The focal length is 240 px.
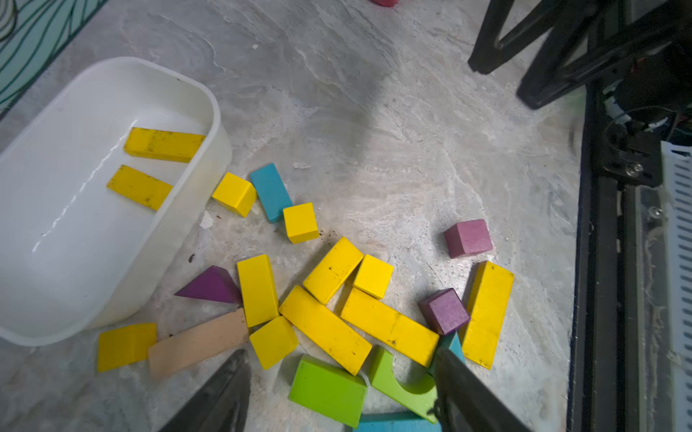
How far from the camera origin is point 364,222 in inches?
10.67

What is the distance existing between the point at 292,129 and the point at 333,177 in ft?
0.264

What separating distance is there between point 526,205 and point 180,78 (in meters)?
0.396

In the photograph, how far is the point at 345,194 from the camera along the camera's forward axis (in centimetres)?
28.0

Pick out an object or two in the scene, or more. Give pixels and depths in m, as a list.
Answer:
- pale tan wooden bar (199, 342): 0.221 m

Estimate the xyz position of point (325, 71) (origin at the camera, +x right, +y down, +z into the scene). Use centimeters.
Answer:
(-2.2, -19.0, 33.2)

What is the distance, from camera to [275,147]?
297 millimetres

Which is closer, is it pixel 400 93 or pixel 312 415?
pixel 312 415

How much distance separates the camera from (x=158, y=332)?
237mm

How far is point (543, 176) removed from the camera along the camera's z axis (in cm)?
28.9

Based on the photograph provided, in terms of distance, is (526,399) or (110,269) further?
(110,269)

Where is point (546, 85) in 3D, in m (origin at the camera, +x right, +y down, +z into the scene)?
(0.088, -0.054, 0.104)

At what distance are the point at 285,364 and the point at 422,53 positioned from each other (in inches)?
15.87

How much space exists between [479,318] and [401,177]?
157 millimetres

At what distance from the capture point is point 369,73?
332mm

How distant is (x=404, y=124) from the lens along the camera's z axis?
0.309 metres

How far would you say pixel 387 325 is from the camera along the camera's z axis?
22.7cm

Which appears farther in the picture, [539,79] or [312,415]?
[312,415]
